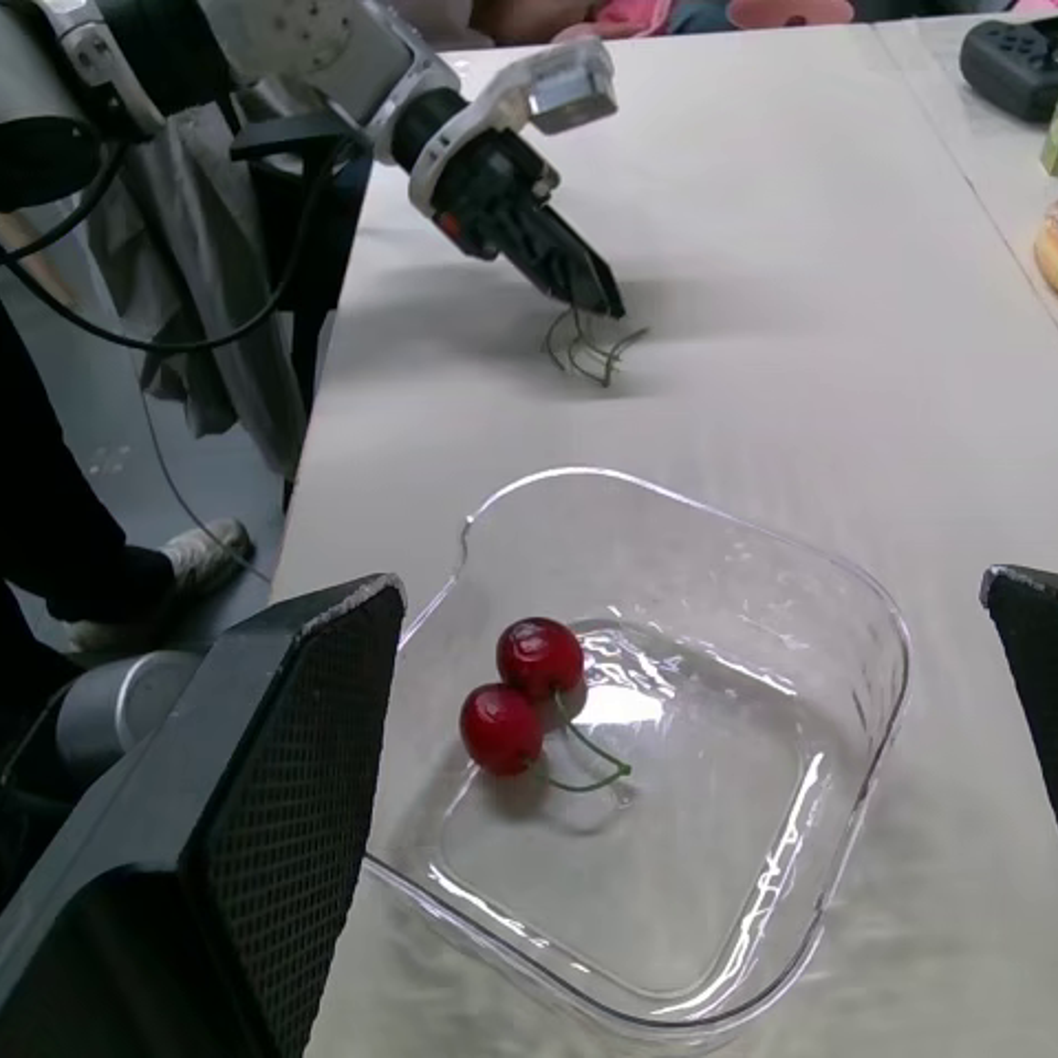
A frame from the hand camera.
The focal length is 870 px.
Prompt: Which 3D move takes the bowl seen at <655, 902> to the cherry seen at <499, 726>, stated as camera left/right, up/down and forward/back distances? (Unit: millimeters)
Response: 52 to the left, then 53 up, then 14 forward

Prompt: Would a 41mm gap between the fingers be too small for the cherry? Return a boolean.
Response: False

